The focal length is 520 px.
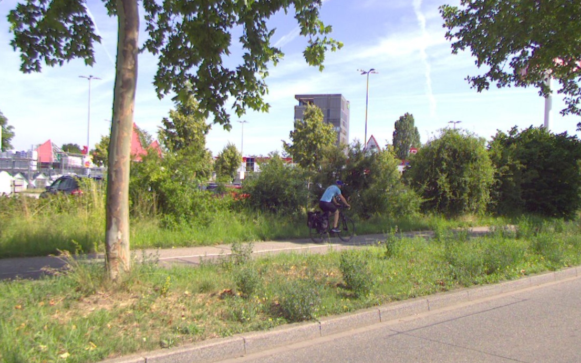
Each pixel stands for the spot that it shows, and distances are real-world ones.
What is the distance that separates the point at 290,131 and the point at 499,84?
13783 millimetres

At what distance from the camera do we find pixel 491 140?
1053 inches

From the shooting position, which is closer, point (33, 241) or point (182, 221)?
point (33, 241)

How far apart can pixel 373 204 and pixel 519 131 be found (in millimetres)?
14650

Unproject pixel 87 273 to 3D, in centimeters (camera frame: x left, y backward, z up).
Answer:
(229, -585, -100)

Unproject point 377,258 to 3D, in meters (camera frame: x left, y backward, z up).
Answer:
(-1.62, -9.65, -1.38)

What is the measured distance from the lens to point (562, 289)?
846 centimetres

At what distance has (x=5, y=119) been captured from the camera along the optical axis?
167ft

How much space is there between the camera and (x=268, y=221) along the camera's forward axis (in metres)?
16.3

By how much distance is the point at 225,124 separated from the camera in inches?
350

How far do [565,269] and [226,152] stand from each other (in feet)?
144

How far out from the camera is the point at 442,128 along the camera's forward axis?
22996 millimetres

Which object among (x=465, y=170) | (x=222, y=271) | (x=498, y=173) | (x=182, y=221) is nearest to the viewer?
(x=222, y=271)

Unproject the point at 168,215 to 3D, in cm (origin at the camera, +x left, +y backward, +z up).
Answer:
(339, -1445, -90)

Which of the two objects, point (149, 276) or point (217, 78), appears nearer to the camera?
point (149, 276)

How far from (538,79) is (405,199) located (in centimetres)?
648

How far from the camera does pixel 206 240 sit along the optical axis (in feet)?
45.6

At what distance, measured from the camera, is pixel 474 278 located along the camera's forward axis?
7.96 meters

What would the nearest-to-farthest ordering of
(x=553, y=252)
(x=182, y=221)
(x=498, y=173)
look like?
(x=553, y=252)
(x=182, y=221)
(x=498, y=173)

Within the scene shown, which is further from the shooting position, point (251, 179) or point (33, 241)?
point (251, 179)

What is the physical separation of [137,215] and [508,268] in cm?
990

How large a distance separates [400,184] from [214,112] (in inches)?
683

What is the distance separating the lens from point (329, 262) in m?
9.40
